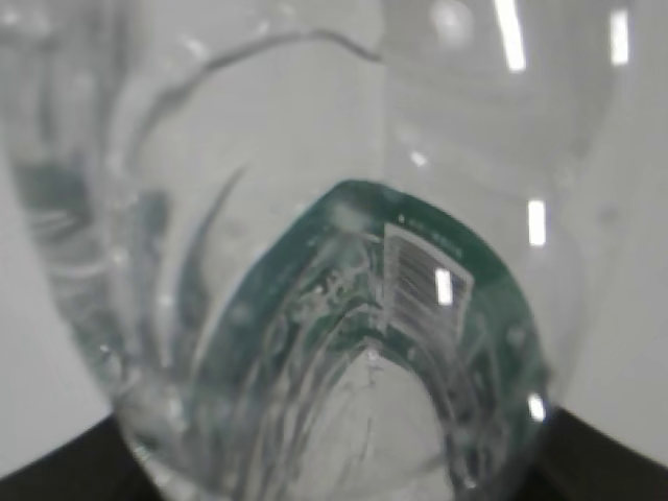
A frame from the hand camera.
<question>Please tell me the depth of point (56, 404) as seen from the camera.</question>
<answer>32.8 cm</answer>
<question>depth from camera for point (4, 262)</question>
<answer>33.9 cm</answer>
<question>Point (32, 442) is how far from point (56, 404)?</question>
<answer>2.7 cm</answer>
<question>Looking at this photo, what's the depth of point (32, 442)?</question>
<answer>32.5 cm</answer>
